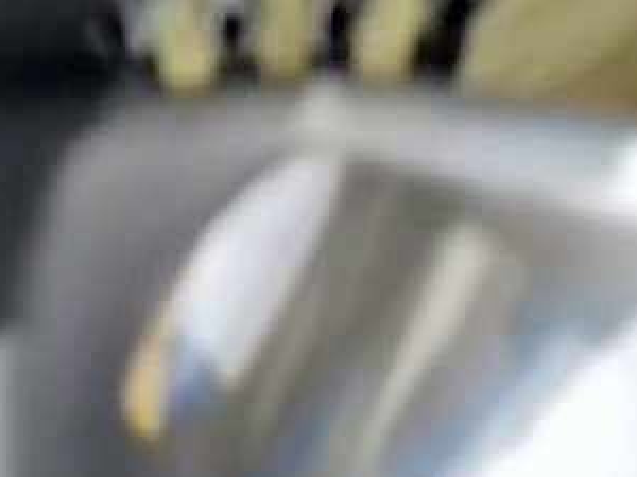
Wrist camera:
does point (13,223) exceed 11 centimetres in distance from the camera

No.

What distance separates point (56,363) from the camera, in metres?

Depth: 0.150 metres.

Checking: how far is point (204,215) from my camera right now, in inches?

The camera is 6.0 inches from point (204,215).

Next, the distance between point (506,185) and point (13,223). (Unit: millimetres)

The distance is about 88 millimetres.

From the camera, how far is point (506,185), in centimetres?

Point (506,185) sits about 12.9 centimetres away.

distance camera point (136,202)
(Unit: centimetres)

Close to 14.1 centimetres.

